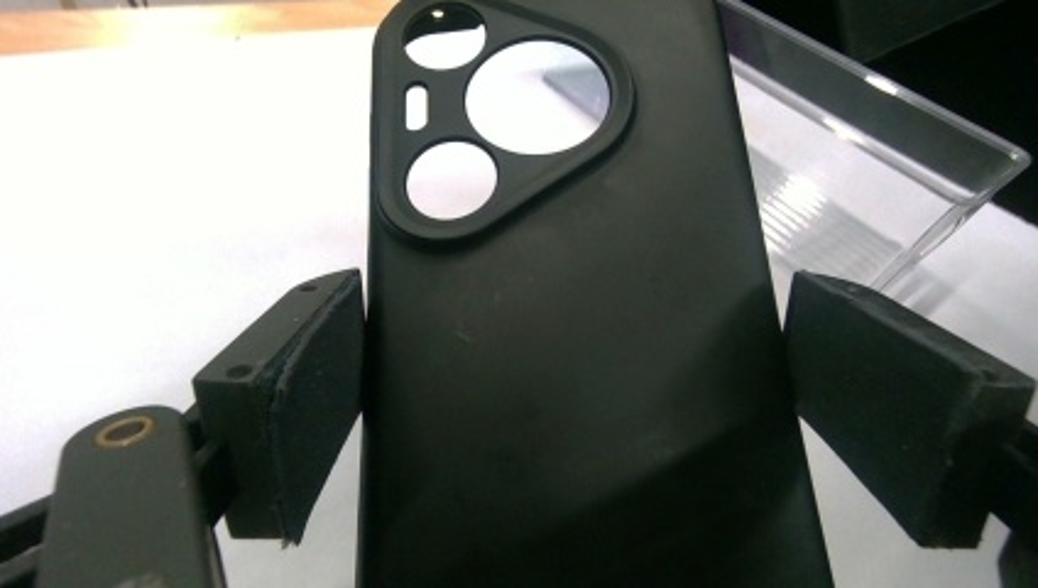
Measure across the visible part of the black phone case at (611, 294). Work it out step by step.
Physical span: about 7.0 cm
Endpoints: (370, 294), (772, 294)
Span in the image = 772 - 370 = 402 px
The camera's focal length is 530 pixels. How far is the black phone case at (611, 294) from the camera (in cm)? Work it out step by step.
Depth = focal length * physical span / span in the image = 530 * 7.0 / 402 = 9.2 cm
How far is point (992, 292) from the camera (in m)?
0.303
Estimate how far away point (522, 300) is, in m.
0.092
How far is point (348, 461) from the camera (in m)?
0.163
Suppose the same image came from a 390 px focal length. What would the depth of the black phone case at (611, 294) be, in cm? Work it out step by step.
Depth = focal length * physical span / span in the image = 390 * 7.0 / 402 = 6.8 cm
